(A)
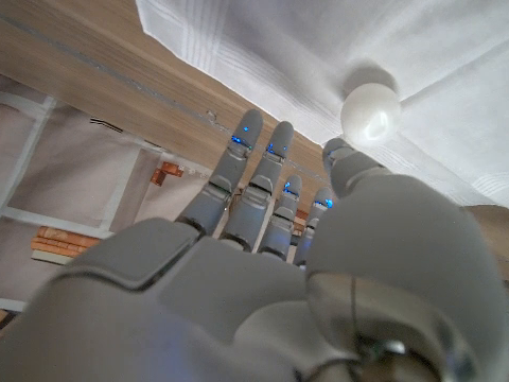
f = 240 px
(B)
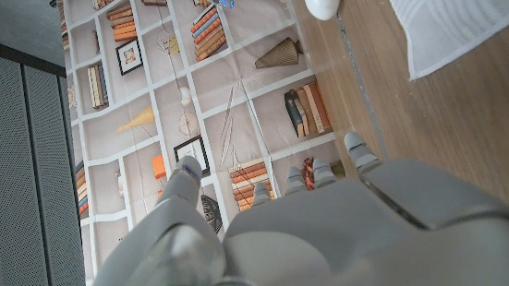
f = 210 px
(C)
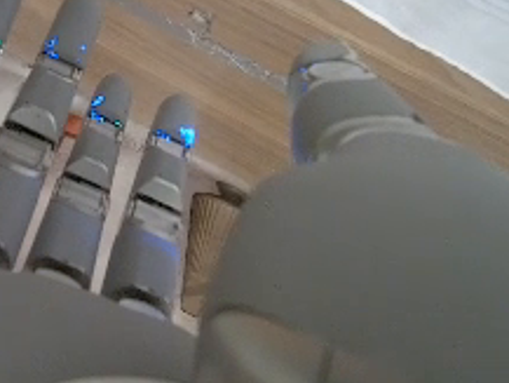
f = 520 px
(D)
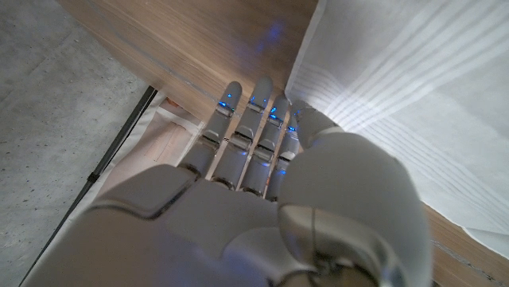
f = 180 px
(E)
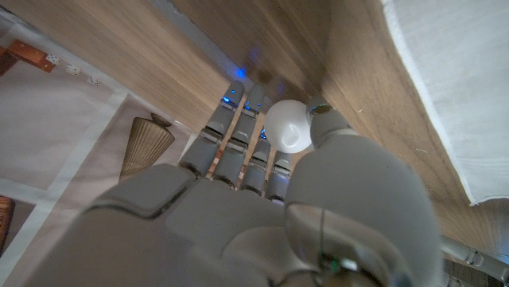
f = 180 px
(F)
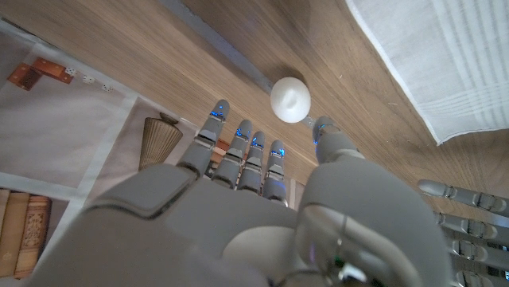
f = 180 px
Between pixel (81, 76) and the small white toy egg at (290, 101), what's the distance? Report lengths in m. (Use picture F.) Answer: 0.386
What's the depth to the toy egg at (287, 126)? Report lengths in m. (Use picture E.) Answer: 0.138
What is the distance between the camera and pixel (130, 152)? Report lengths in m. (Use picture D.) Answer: 0.587
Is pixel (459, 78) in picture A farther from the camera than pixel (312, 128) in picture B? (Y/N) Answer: N
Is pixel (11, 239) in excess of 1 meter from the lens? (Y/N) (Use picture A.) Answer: N
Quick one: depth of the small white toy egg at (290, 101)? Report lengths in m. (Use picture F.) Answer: 0.183
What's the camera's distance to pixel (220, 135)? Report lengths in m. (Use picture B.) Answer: 0.595
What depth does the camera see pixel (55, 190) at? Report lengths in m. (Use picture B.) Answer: 1.184
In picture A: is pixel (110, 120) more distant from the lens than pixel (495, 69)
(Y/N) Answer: Y
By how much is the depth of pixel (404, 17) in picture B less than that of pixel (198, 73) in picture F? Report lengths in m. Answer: 0.078
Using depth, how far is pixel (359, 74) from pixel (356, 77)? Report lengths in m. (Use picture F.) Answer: 0.005
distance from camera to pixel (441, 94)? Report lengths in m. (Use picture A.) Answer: 0.163
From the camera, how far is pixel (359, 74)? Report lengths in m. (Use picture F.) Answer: 0.173
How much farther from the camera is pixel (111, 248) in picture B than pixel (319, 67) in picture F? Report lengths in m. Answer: 0.449
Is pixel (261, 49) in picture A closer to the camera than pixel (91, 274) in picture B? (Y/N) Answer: Y
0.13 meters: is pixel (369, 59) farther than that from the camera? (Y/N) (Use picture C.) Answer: Y
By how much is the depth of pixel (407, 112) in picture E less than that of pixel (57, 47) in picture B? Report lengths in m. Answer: 1.130
